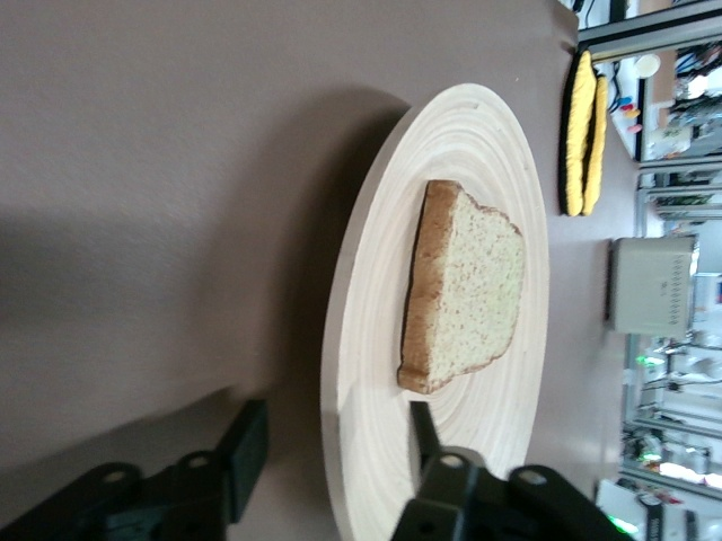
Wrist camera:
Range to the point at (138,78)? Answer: 5.4 in.
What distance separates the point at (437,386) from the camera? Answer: 9.6 in.
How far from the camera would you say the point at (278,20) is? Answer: 7.2 in.
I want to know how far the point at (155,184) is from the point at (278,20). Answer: 3.7 in.
